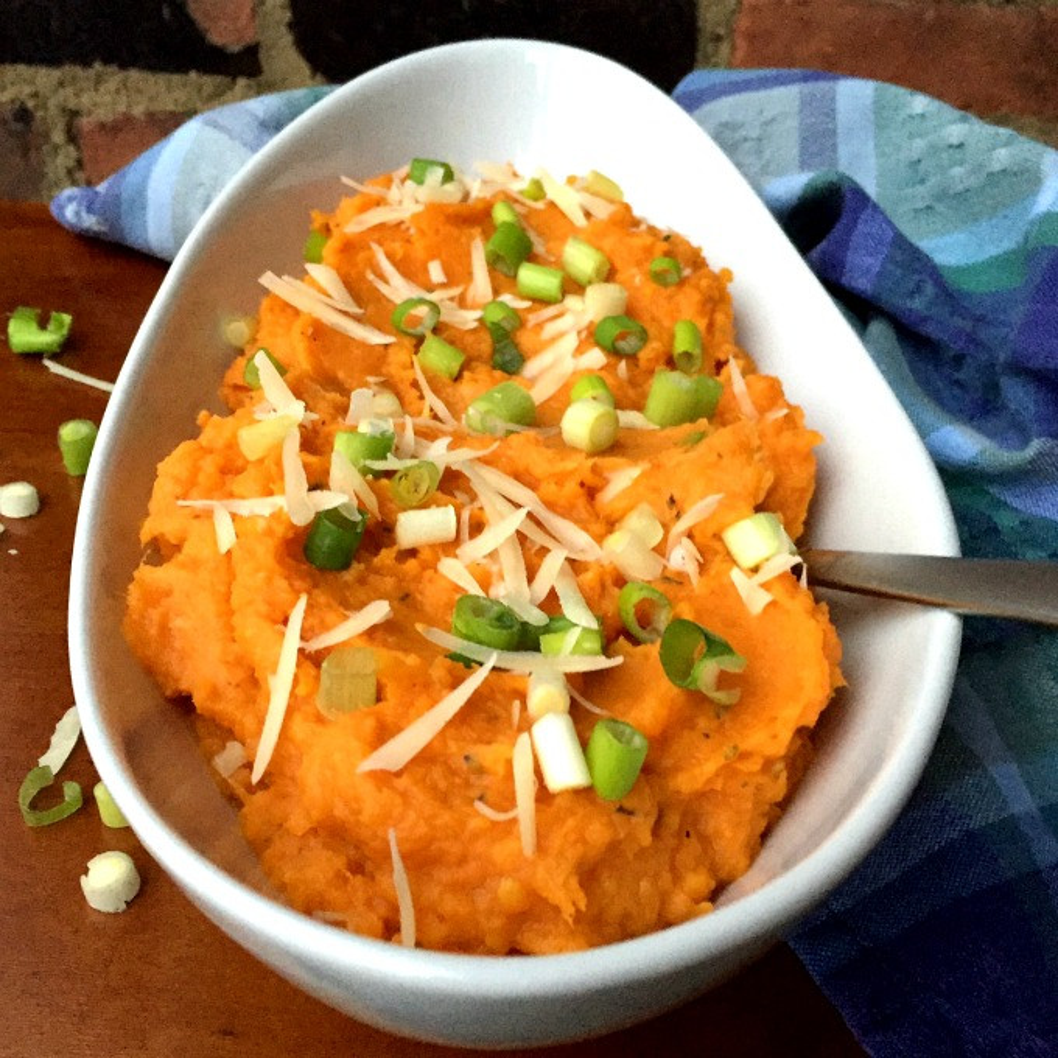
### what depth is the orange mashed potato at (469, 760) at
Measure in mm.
327 mm

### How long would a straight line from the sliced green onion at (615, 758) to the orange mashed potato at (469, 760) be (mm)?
27 mm

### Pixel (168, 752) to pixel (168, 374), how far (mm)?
104 mm

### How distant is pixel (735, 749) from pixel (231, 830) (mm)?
97 mm

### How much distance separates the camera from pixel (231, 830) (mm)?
336 mm

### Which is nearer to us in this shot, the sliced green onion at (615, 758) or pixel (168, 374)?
The sliced green onion at (615, 758)

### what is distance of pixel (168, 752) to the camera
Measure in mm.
342 mm

